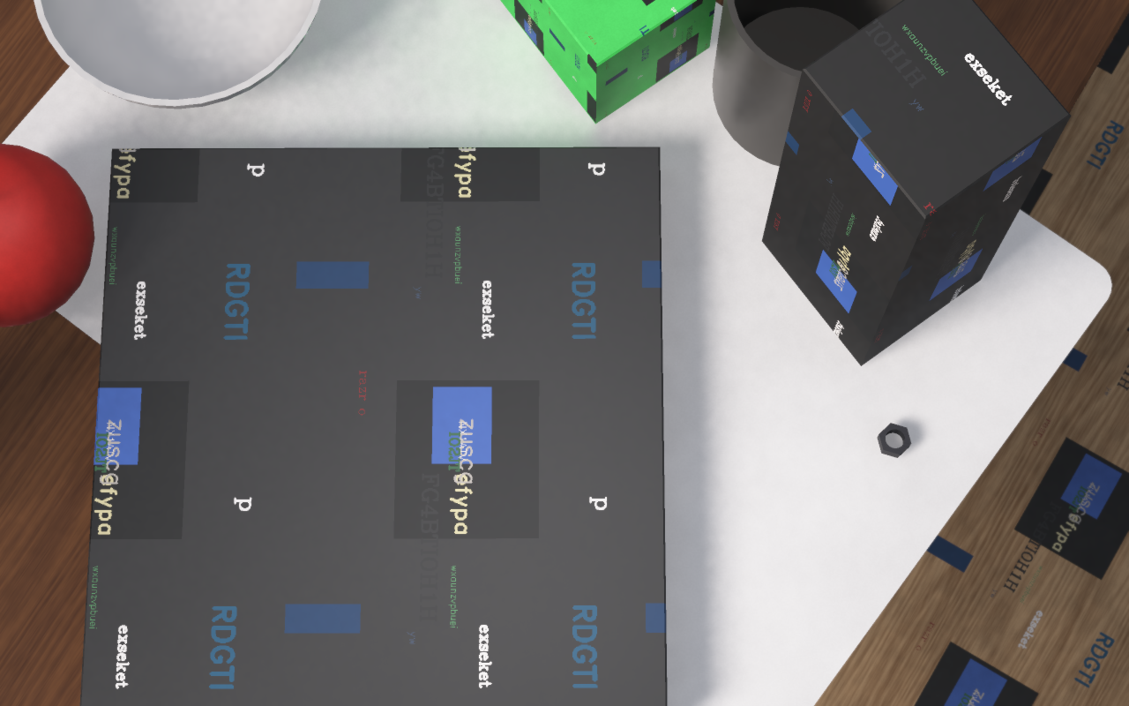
What's nearer the camera in this picture, the nut @ (899, 431) or the box @ (907, 168)? Answer in JSON.
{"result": "box"}
I need to know: is the spot at pixel (872, 28) nearer the camera than the spot at pixel (200, 68) is? Answer in JSON.
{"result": true}
I'd like to know the distance between the nut @ (899, 431) and the box @ (907, 168). Measure in inches. Answer in JSON.
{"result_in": 8.0}
